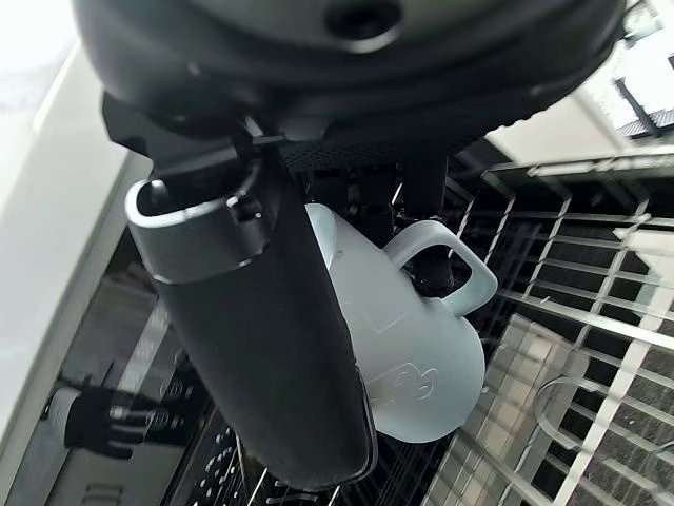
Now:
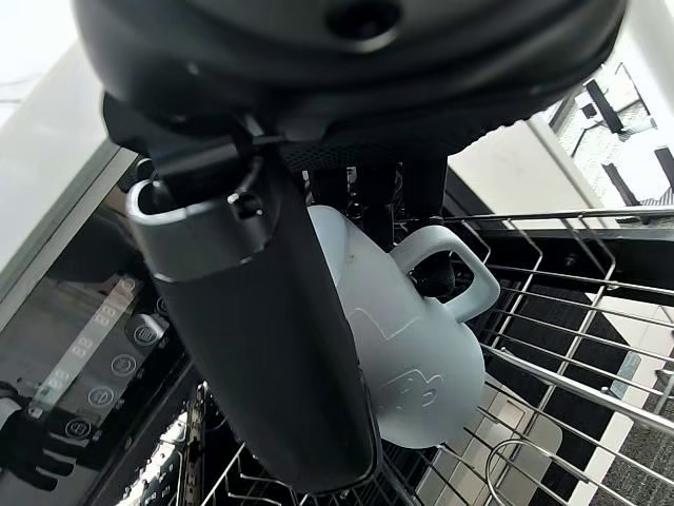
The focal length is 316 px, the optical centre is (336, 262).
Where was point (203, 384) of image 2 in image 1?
hidden
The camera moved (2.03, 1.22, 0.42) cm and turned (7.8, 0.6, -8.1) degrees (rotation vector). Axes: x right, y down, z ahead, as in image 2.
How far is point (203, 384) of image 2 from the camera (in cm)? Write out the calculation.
Match in image 1: hidden, so can't triangulate
Estimated depth ≈ 22.0 cm
